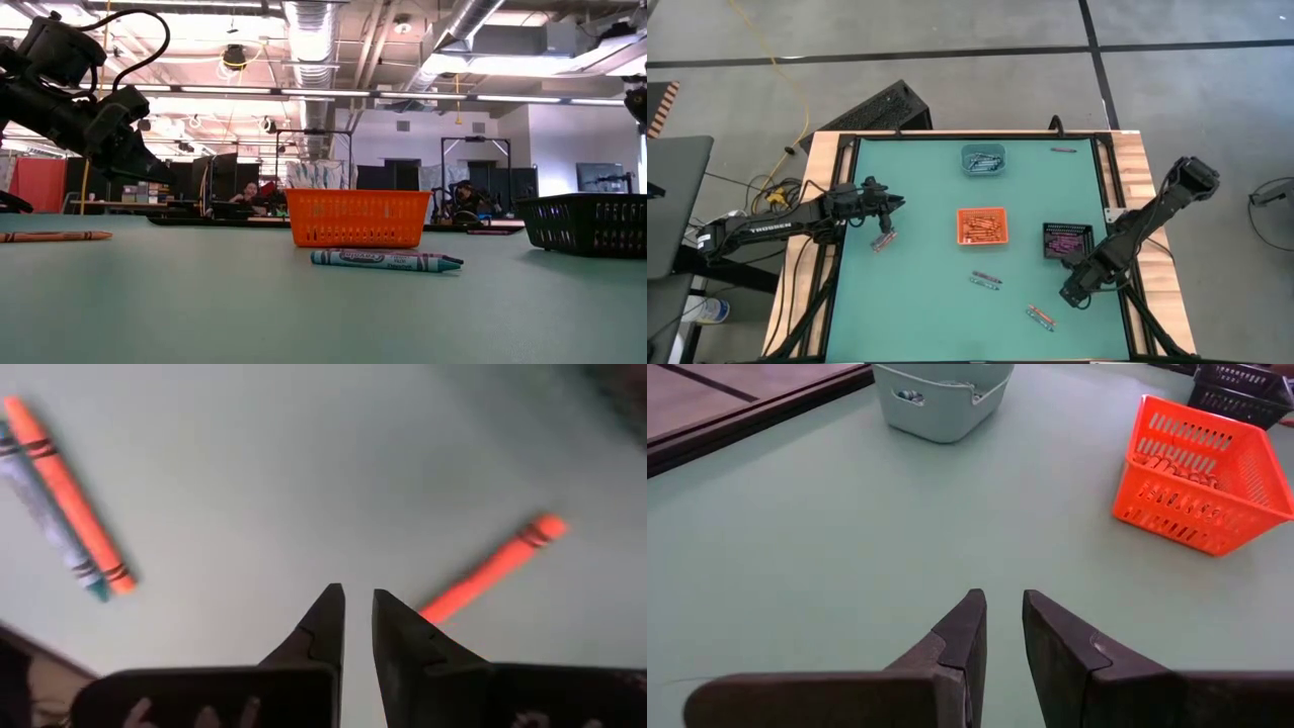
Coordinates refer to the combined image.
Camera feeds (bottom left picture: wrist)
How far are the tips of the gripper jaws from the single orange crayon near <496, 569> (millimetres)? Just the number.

67

